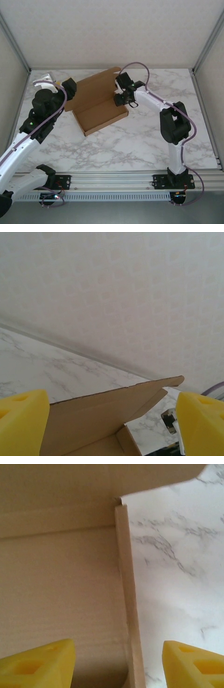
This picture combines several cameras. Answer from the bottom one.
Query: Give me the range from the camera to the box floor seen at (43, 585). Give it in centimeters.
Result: 17.9
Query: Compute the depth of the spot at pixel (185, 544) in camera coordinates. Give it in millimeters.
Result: 171
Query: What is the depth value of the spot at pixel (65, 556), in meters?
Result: 0.178
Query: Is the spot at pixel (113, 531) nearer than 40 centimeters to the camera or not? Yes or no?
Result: Yes
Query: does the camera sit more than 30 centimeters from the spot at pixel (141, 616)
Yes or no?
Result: No
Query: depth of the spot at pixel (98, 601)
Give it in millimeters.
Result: 175
